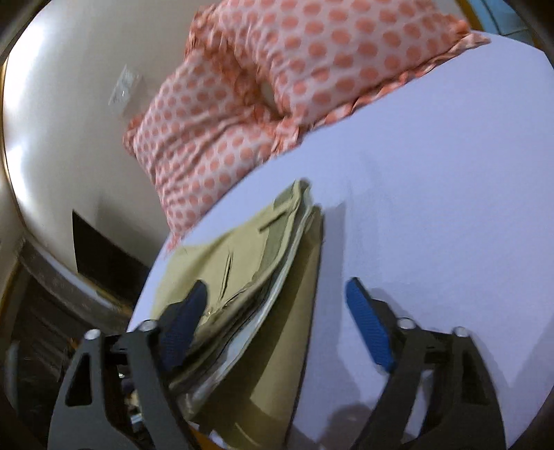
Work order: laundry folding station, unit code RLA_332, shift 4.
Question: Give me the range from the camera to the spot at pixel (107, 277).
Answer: 106.7 centimeters.

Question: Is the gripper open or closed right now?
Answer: It's open.

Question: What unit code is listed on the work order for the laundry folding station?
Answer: The unit code listed is RLA_332.

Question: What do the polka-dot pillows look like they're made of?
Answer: Soft fabric

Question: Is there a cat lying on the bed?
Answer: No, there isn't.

